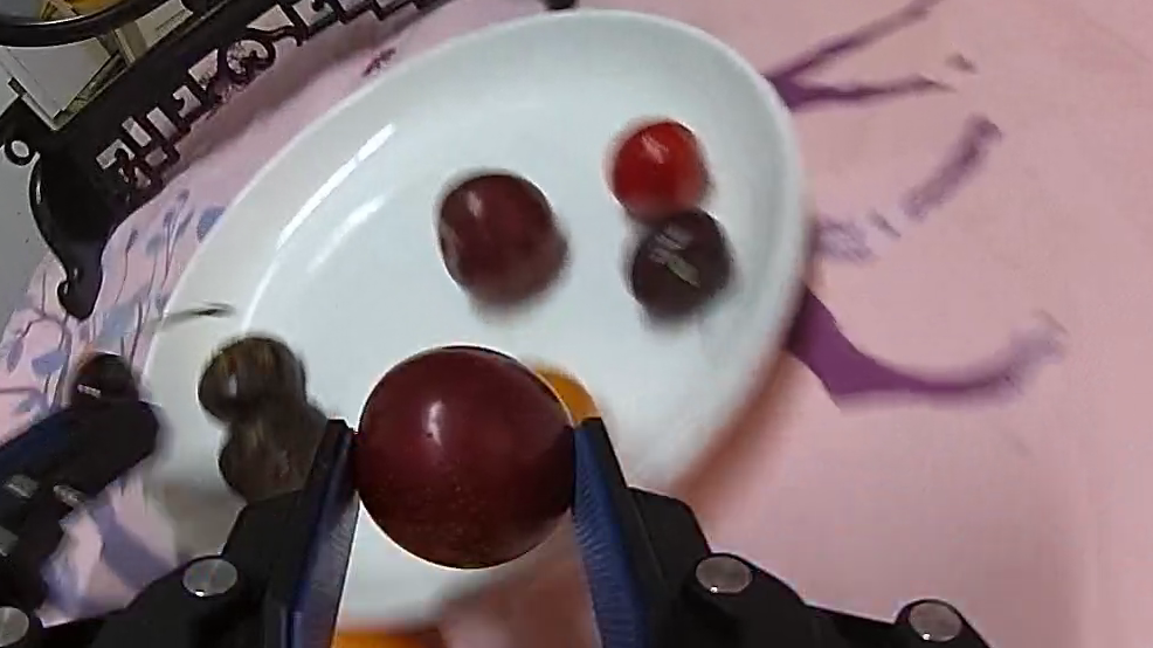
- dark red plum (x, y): [465, 457]
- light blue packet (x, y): No light blue packet in view.
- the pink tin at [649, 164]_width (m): Not found.
